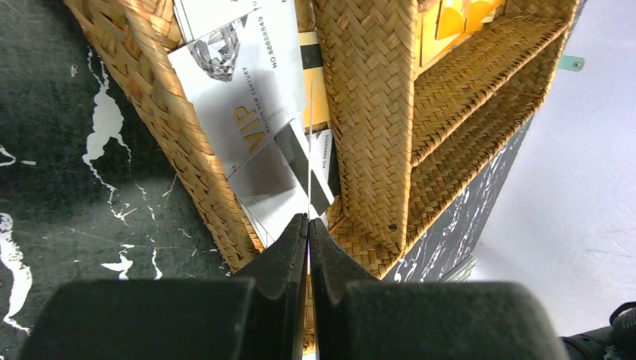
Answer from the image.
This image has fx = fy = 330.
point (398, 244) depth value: 23.5 cm
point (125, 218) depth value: 14.8 cm
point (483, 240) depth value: 77.7 cm
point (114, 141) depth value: 13.2 cm
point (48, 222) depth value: 12.7 cm
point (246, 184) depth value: 18.2 cm
